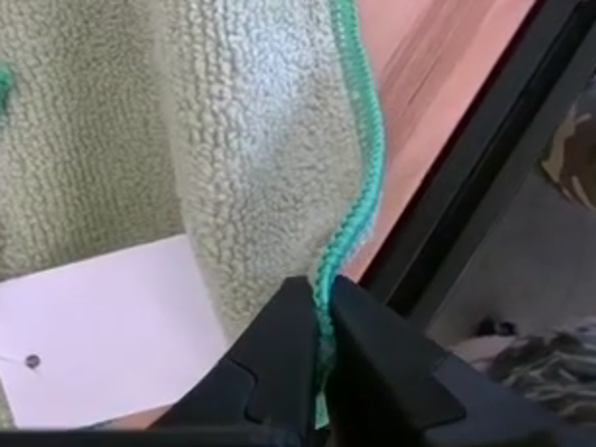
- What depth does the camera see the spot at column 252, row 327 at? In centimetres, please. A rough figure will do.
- approximately 8 centimetres
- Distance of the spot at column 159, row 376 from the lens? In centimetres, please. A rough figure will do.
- approximately 14 centimetres
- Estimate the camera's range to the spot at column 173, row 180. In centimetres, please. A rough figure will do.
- approximately 14 centimetres
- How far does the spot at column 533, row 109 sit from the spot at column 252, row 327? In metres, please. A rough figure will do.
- approximately 0.11 metres
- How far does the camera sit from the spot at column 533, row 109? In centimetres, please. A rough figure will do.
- approximately 16 centimetres
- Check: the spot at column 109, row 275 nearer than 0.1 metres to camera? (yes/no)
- no
